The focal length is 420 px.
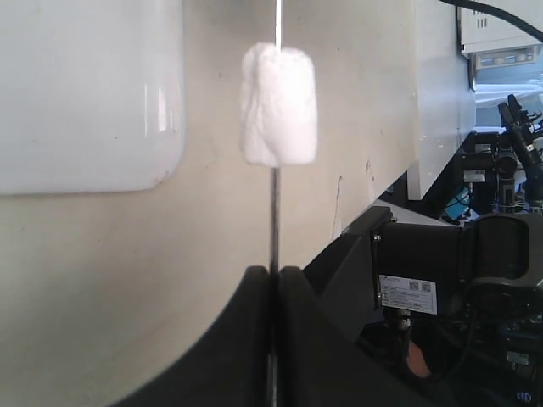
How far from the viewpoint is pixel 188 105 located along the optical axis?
24.0 cm

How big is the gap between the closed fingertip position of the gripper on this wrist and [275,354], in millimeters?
19

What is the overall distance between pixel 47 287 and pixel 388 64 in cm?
58.3

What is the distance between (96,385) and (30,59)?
138 mm

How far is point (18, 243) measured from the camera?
157 mm

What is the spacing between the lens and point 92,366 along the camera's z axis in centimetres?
18.3

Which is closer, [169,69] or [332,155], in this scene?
[169,69]

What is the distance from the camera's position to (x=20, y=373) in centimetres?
15.6

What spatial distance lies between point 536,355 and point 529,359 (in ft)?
0.084

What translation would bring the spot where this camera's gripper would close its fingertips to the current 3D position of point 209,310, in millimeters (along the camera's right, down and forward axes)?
(-38, 44, 132)

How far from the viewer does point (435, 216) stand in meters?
1.541

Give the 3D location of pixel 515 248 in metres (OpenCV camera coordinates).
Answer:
(0.243, 0.063, 0.419)

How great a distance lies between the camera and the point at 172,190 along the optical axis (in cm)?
22.7

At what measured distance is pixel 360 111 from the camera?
1.695 feet

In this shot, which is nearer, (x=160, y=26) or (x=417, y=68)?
(x=160, y=26)

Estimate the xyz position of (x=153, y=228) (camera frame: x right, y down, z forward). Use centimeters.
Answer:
(-6.0, 2.2, 21.5)

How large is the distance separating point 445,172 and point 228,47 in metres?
1.289

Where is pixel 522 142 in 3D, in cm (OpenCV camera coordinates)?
(77.2, -12.8, 129.3)

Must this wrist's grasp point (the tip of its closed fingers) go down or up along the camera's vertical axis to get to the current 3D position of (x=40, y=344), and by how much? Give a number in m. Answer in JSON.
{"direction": "down", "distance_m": 0.030}

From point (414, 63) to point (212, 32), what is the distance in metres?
0.650

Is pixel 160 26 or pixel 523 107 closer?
pixel 160 26

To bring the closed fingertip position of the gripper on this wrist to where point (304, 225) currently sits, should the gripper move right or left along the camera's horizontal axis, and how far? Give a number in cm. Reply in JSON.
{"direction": "right", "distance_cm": 2.9}

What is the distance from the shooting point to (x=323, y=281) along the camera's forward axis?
0.422m

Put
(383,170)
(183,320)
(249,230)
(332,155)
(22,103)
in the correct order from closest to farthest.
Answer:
(22,103)
(183,320)
(249,230)
(332,155)
(383,170)

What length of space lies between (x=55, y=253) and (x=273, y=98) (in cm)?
12.0

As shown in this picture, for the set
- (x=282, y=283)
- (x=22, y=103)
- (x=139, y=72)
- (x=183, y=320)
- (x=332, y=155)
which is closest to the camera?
(x=282, y=283)

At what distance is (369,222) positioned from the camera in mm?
481
